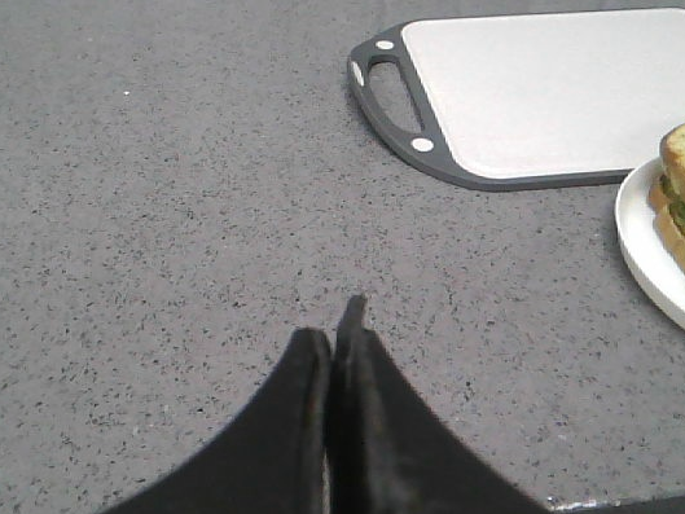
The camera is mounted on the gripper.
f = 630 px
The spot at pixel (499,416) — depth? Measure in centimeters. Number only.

29.9

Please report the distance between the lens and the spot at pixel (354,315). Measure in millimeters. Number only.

131

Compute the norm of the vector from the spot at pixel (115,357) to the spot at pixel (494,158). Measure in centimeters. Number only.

27.1

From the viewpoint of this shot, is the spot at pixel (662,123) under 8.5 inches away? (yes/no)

no

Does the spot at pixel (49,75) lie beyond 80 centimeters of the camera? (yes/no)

no

